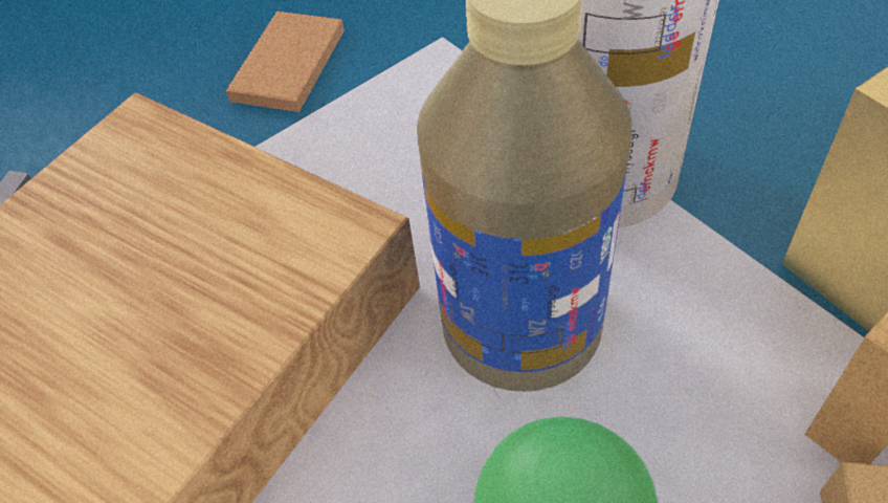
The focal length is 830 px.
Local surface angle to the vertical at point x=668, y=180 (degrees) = 1
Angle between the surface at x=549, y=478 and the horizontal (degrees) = 10
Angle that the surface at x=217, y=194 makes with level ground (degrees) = 0
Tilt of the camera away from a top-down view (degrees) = 38
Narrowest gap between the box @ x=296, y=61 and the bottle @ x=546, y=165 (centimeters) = 13.4
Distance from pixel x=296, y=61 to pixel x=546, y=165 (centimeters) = 24.2
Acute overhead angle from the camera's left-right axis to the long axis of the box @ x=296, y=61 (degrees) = 74
